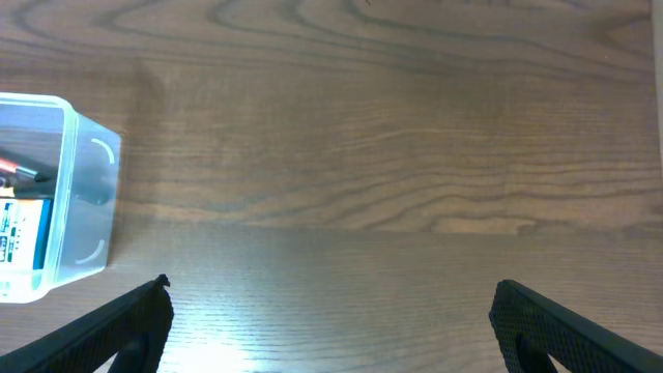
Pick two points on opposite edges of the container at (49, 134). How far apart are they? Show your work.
Actual span ~ 17.1 cm
Edge pixels: (60, 98), (60, 285)
Apparent span = 285 - 98 = 187 px
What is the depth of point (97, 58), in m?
0.414
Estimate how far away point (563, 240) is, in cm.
39.4
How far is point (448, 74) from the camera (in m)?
0.415
